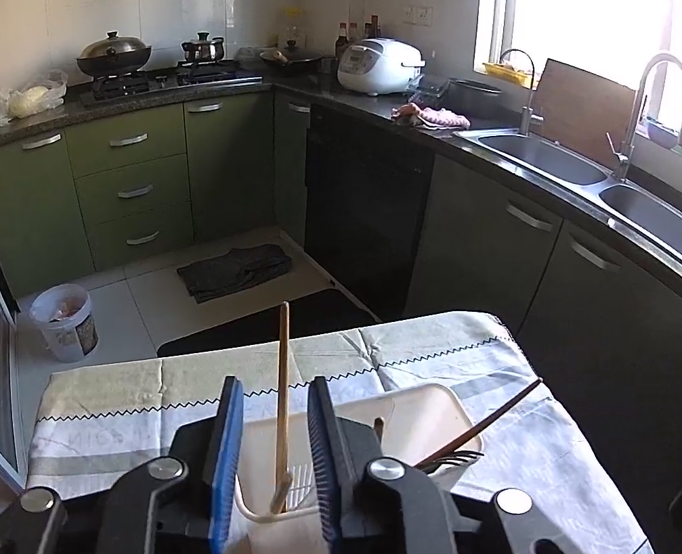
Measure the cloth-covered table at pixel (115, 407) to the white plastic utensil holder at pixel (420, 414), straight line.
(a) 73 cm
(b) 32 cm
(c) 48 cm
=> b
What depth would a depth sensor at the camera report for the spot at (394, 486)?
(a) 12 cm
(b) 5 cm
(c) 7 cm
=> c
What is the distance between the camera and the cloth-covered table at pixel (115, 407)?
(a) 17 cm
(b) 185 cm
(c) 38 cm
(d) 84 cm
=> c
depth of the spot at (267, 7)
(a) 1445 cm
(b) 372 cm
(c) 733 cm
(d) 188 cm
=> d
Quick one: depth of the white plastic utensil holder at pixel (420, 414)?
(a) 49 cm
(b) 27 cm
(c) 91 cm
=> b
Camera distance of the spot at (0, 383)?
(a) 198 cm
(b) 95 cm
(c) 22 cm
(d) 46 cm
=> b
What distance is the spot at (170, 252) from the camera at?
(a) 179 cm
(b) 362 cm
=> a
Straight-line distance, the spot at (267, 7) to the spot at (285, 37)?
(a) 94 cm
(b) 188 cm
(c) 24 cm
(d) 47 cm
=> c
